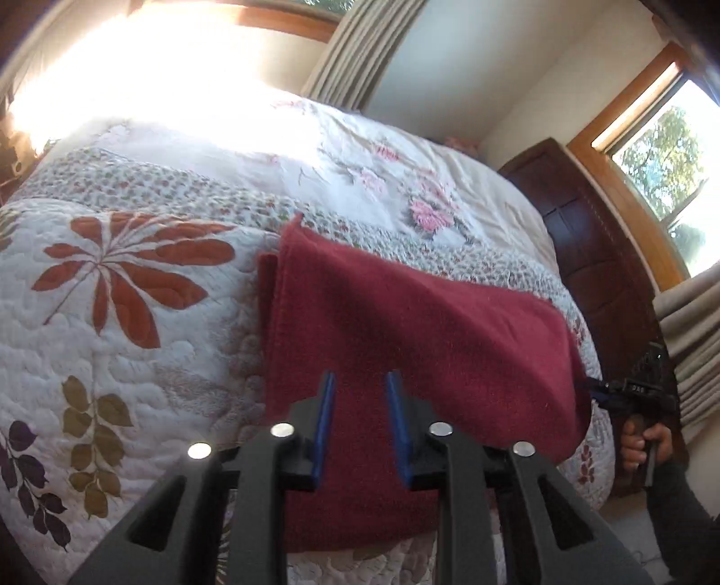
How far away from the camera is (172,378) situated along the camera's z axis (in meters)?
0.14

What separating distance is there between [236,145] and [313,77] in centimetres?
98.6

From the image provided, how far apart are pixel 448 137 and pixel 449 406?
2.03m

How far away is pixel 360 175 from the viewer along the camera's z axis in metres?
0.73

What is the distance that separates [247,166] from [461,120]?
1678 mm

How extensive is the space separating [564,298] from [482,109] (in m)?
1.68

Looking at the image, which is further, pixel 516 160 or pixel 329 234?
pixel 516 160

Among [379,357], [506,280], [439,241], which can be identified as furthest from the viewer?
[439,241]

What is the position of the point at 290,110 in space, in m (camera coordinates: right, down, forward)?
(-0.235, -0.659, 0.736)

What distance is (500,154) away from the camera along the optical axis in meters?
1.53

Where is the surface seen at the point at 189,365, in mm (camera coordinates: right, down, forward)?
(-110, 38, 150)

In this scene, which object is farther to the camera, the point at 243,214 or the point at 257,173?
the point at 257,173

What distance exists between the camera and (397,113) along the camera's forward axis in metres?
1.46

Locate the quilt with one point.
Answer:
(113, 338)

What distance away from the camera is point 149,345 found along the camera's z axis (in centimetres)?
13.8

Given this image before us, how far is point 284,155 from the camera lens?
627 millimetres

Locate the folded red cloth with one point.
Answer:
(405, 324)

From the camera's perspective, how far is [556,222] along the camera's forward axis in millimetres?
1053

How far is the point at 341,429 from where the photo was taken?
6.76 inches
